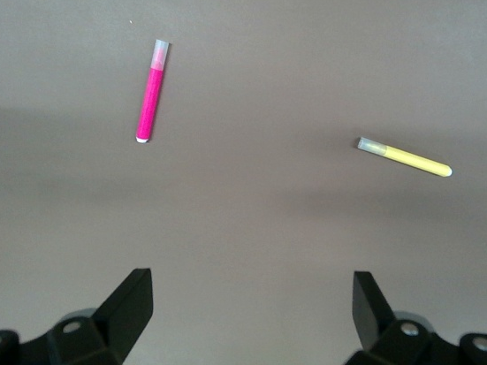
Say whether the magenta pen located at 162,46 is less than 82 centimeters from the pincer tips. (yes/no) Yes
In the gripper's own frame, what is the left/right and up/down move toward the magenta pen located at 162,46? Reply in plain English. It's 13.2 centimeters left and 16.3 centimeters up in the gripper's frame.
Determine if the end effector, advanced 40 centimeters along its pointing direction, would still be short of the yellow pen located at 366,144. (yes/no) No
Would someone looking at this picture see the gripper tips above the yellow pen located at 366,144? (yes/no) No.
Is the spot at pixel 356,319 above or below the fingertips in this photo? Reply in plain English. The spot at pixel 356,319 appears below the fingertips in the photo.
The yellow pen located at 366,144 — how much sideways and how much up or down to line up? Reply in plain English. Approximately 13.0 centimeters right and 3.9 centimeters up.
